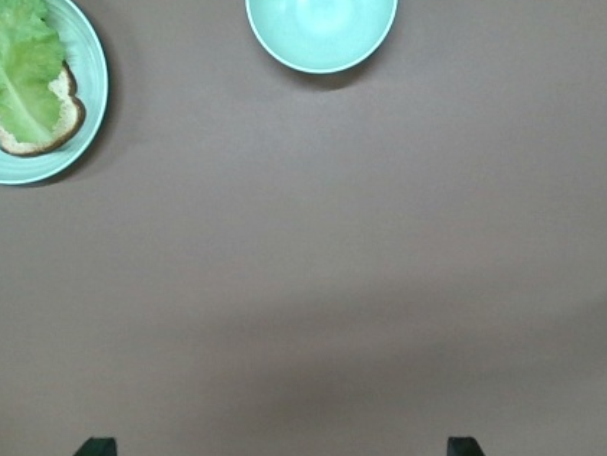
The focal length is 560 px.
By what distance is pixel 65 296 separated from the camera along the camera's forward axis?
1.905ft

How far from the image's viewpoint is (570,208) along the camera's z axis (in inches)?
21.55

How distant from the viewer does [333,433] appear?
58.1 centimetres

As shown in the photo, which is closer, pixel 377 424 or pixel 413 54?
pixel 413 54

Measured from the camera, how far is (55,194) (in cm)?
57.1

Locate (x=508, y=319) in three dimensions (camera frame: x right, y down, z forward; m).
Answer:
(0.209, 0.093, 0.561)

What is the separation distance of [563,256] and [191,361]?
39.4 cm

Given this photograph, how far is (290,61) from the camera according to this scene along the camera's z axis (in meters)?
0.511

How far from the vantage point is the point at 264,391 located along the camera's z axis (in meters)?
0.580

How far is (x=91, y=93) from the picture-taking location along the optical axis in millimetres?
550

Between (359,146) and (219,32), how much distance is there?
176 millimetres

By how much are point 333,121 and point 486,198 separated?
6.67 inches

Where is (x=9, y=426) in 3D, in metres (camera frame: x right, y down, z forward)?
(-0.314, 0.212, 0.597)

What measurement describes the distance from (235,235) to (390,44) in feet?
0.792

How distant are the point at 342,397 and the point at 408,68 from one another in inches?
13.32

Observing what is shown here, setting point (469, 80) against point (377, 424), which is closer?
point (469, 80)

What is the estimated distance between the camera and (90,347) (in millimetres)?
584

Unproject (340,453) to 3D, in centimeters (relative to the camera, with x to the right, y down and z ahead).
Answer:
(4.0, 23.8, 58.2)

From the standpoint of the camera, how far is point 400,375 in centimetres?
57.1

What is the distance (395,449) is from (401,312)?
147mm
